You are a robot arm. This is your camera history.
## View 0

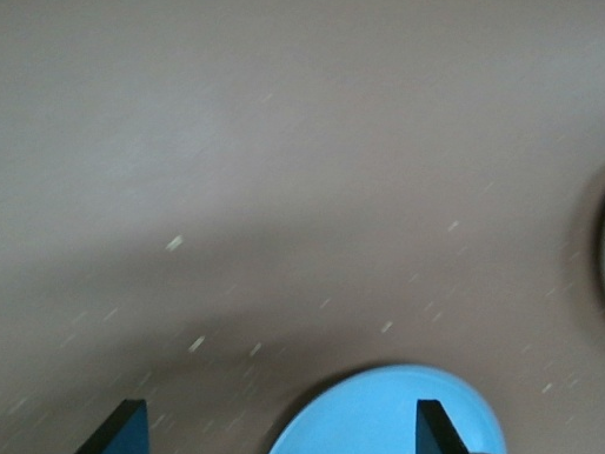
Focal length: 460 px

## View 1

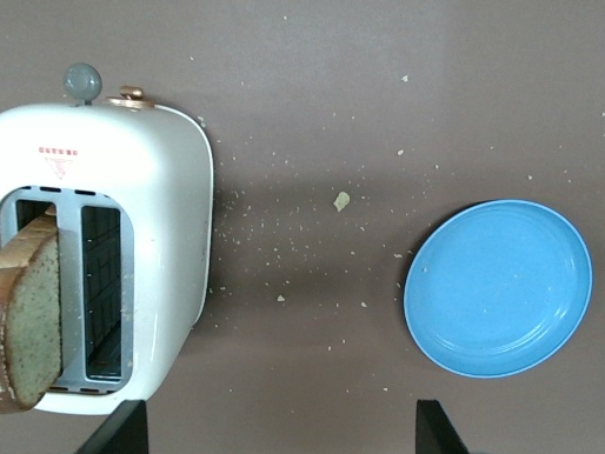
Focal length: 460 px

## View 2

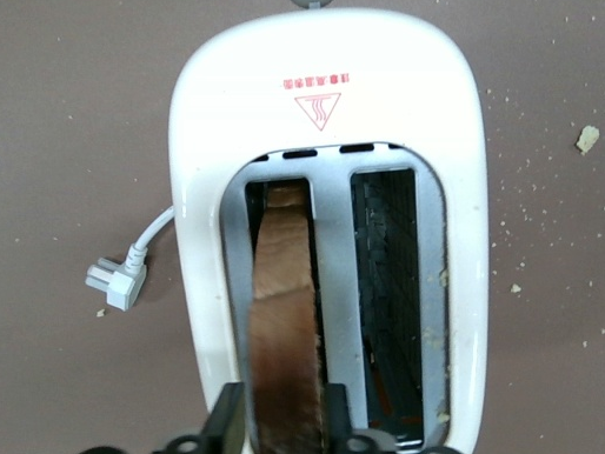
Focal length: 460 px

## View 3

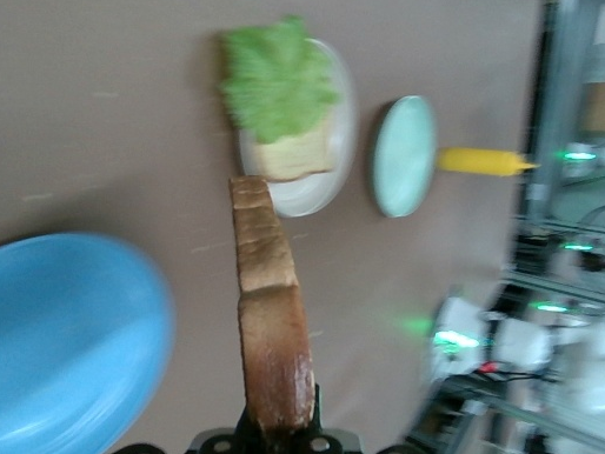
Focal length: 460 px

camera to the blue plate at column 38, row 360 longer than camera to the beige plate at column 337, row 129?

Nope

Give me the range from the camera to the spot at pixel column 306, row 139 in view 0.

Approx. 31.9 centimeters

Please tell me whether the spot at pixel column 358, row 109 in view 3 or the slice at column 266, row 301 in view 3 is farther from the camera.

The spot at pixel column 358, row 109 in view 3

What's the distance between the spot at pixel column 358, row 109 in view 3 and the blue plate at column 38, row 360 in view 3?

Approx. 50.9 centimeters

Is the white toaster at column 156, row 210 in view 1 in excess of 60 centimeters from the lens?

Nope

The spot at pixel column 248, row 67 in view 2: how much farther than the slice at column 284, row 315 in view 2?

Approx. 3.0 centimeters

